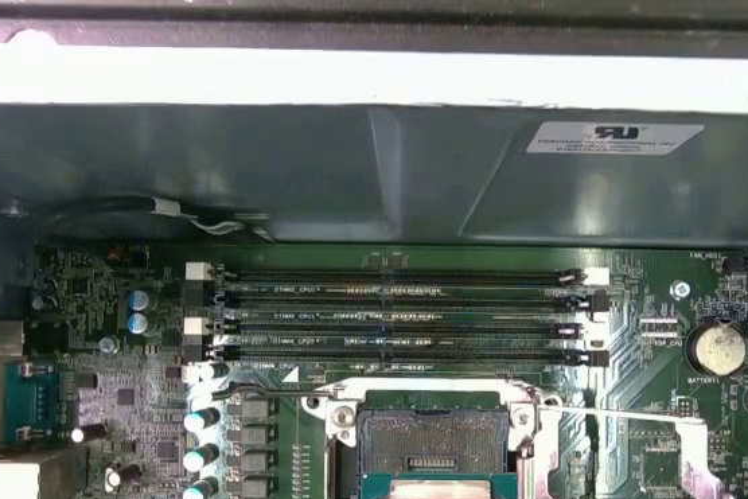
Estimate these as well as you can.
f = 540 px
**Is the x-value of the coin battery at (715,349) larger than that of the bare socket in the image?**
Yes.

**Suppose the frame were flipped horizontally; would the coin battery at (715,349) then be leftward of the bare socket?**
Yes.

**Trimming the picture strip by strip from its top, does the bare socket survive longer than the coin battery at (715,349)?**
Yes.

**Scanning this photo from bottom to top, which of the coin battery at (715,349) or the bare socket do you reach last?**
The coin battery.

